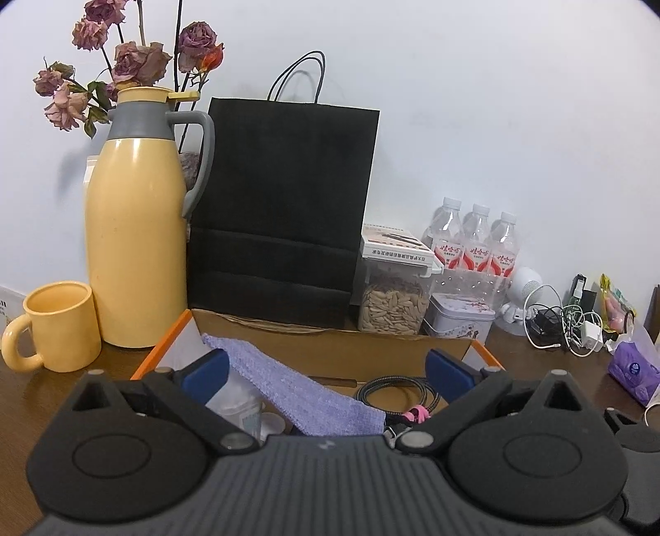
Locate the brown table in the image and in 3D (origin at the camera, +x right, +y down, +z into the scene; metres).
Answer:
(536, 363), at (0.359, 0.152, 0.427)

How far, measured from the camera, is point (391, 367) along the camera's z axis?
33.6 cm

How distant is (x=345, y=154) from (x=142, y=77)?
0.990 feet

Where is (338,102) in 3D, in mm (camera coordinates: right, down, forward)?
(19, -299, 474)

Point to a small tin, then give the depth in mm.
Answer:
(460, 322), 447 mm

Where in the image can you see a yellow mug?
[62,326]

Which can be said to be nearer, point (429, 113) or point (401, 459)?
point (401, 459)

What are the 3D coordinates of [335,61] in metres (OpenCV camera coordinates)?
(0.014, -0.378, 0.449)

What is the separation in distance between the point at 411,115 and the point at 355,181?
0.673 ft

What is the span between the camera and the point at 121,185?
0.876 feet

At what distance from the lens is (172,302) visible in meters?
0.347

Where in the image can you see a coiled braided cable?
(396, 390)

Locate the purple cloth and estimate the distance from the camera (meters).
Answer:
[305, 392], 0.230 meters

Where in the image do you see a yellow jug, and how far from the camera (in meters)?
(136,248), 0.292 meters

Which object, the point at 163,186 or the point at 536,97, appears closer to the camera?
the point at 163,186

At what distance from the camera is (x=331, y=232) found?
427 mm

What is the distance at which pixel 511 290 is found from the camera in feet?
1.747

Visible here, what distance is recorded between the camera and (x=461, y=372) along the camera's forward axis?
0.108 m

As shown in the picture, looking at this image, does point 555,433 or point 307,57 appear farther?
point 307,57

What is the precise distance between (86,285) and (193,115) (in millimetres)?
238

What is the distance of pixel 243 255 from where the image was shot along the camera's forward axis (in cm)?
44.0

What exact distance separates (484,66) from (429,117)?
179 millimetres

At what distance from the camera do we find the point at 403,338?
32.5 cm
